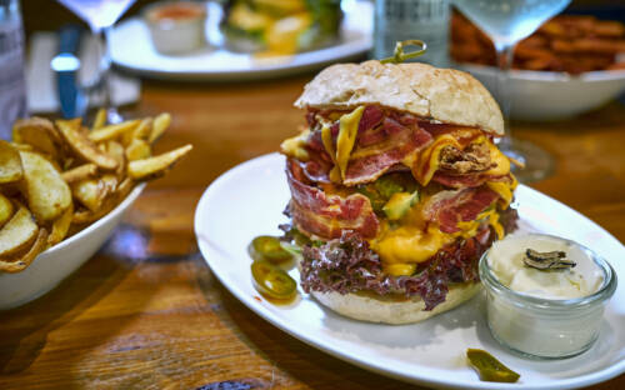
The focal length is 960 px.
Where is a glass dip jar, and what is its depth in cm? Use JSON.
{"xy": [545, 305], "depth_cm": 48.3}
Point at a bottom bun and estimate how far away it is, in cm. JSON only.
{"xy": [393, 306], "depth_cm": 52.4}
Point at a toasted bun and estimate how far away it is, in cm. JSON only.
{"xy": [405, 91], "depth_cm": 52.4}
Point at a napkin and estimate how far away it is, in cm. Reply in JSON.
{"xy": [88, 68], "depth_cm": 98.5}
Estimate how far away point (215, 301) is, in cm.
56.2
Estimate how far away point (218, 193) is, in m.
0.648
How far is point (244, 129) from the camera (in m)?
0.824
